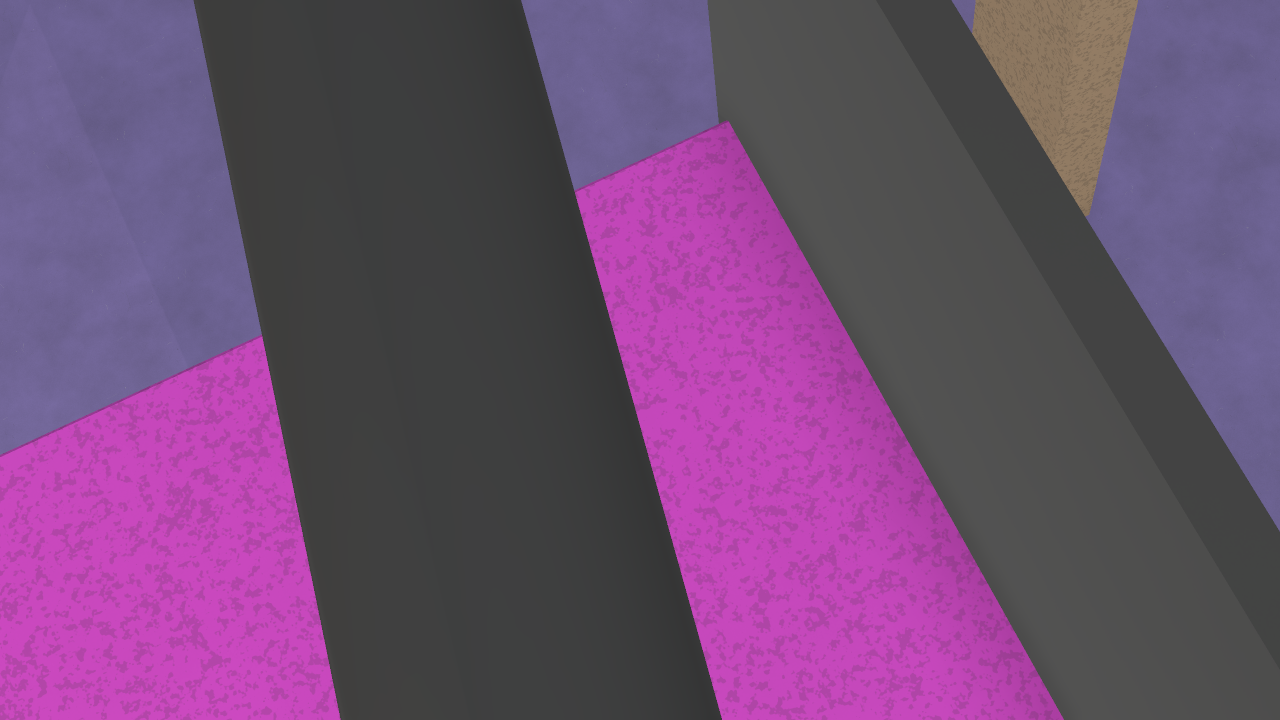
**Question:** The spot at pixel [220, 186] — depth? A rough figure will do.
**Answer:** 212 cm

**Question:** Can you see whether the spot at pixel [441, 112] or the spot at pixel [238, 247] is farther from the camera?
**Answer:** the spot at pixel [238, 247]

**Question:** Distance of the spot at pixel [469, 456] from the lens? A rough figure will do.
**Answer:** 39 cm

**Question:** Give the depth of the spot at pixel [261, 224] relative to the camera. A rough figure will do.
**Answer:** 43 cm

